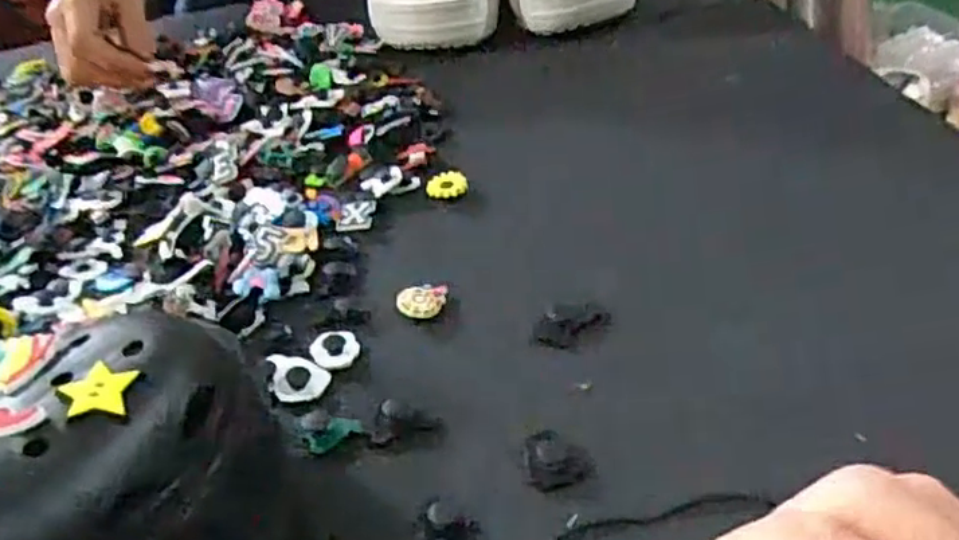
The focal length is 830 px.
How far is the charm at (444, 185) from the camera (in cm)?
51.2
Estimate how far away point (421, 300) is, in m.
0.421
